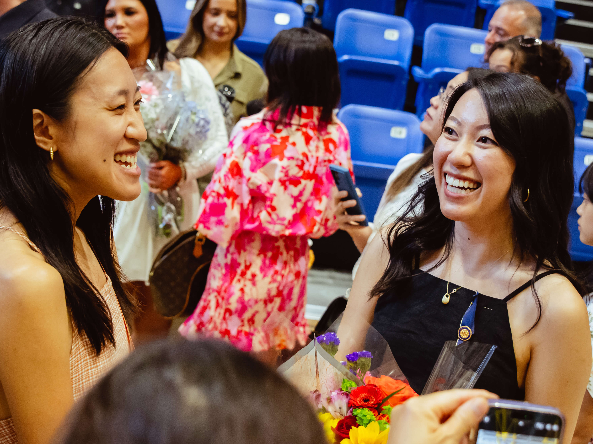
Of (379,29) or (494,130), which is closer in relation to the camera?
(494,130)

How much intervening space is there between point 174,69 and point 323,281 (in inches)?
71.7

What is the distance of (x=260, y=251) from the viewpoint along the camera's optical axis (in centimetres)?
263

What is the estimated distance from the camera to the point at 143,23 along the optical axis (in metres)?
2.70

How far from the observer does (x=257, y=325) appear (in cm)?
269

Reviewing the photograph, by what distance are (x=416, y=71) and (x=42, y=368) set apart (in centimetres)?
428

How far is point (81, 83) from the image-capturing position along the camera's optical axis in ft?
3.61

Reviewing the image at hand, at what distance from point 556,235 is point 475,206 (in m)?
0.21

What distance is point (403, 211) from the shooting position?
2017 millimetres

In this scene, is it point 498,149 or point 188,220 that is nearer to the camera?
point 498,149

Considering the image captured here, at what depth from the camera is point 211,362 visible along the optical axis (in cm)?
47

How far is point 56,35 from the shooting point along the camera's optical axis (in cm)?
109

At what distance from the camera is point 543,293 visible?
1.29 m

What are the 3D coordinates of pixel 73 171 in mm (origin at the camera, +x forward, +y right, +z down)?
(1152, -467, -106)

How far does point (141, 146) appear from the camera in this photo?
8.61 ft

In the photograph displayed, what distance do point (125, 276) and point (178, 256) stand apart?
3.67ft

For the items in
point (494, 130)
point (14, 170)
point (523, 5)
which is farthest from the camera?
point (523, 5)

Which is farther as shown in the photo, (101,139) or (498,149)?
(498,149)

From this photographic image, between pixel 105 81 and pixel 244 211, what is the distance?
4.65 feet

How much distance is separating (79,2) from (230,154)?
198cm

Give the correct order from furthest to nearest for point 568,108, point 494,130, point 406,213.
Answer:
1. point 568,108
2. point 406,213
3. point 494,130

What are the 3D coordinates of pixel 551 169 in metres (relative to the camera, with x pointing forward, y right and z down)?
(1.38, 0.61, -0.13)

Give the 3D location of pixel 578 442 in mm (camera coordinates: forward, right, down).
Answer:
(1671, 821, 644)
